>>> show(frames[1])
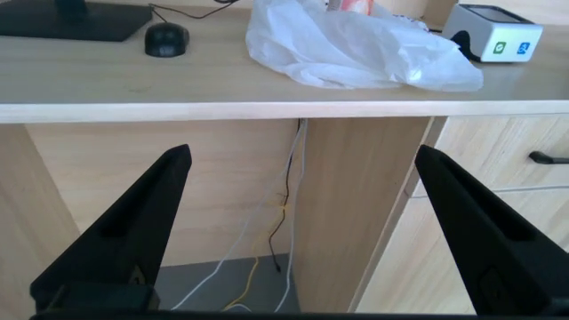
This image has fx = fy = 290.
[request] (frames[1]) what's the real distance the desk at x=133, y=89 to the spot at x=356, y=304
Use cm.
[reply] roughly 59.2 centimetres
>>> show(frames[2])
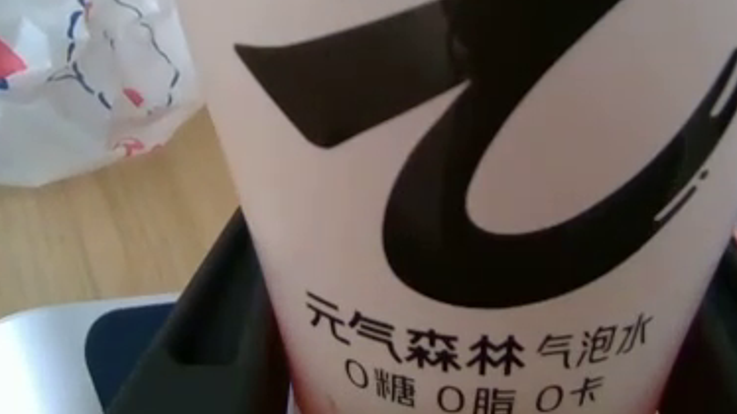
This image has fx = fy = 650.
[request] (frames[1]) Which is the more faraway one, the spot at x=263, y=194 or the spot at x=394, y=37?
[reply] the spot at x=263, y=194
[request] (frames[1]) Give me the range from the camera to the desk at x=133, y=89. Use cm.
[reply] roughly 29.8 centimetres
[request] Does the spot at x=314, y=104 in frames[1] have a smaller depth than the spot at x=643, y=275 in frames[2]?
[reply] nope
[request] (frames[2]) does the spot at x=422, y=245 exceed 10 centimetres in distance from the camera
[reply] nope
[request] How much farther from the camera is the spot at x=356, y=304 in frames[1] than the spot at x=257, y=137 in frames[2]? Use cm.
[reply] 56.1 centimetres
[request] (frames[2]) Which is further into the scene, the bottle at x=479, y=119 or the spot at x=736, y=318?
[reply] the spot at x=736, y=318
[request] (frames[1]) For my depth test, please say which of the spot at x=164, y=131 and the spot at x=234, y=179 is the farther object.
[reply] the spot at x=234, y=179
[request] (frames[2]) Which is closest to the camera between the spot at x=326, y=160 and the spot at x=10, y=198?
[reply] the spot at x=326, y=160
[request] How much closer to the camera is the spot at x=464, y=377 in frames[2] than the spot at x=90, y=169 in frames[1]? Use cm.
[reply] 76.7 centimetres
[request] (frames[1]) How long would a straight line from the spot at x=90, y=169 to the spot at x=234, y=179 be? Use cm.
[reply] roughly 42.3 centimetres
